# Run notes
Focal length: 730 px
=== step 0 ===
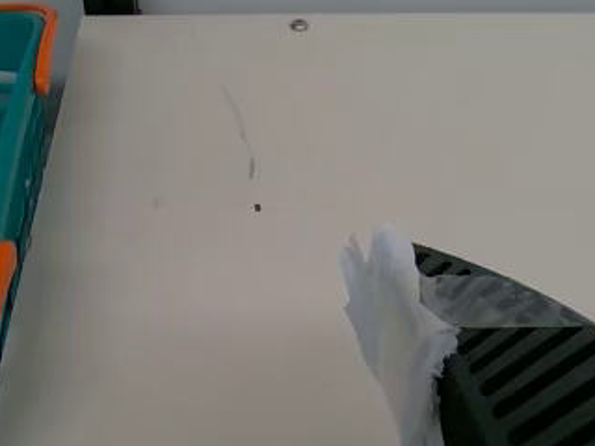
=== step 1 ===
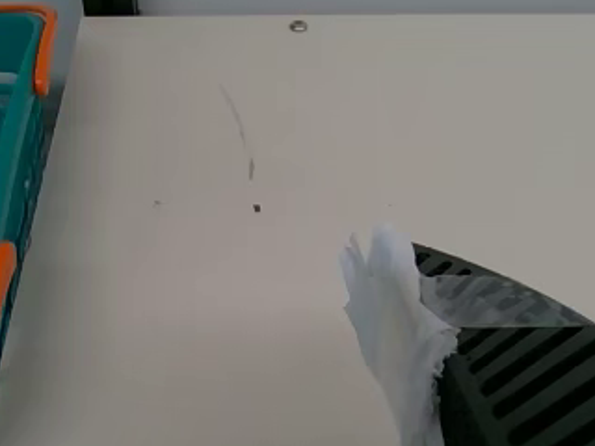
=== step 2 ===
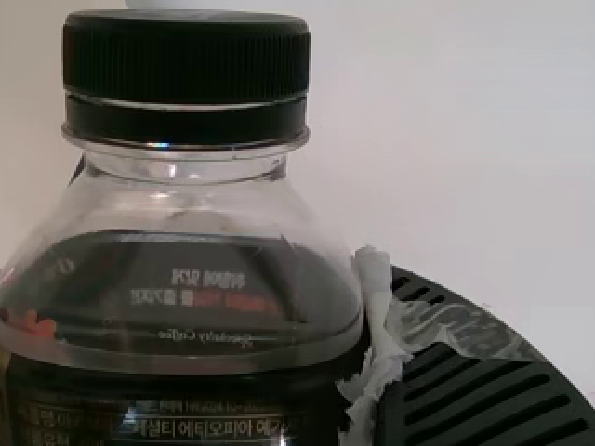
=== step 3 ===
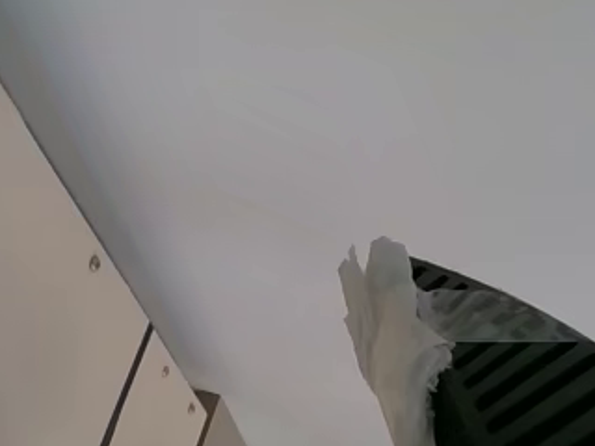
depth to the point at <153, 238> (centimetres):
67.9
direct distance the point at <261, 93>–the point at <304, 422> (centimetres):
67.1
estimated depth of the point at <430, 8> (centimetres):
39.3
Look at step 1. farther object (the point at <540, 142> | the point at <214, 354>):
point at <540, 142>
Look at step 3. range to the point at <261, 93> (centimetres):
47.9
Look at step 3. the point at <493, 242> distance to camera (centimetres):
56.1
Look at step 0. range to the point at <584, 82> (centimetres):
53.1
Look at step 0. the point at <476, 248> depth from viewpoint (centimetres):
41.2
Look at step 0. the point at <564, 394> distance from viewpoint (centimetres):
8.8
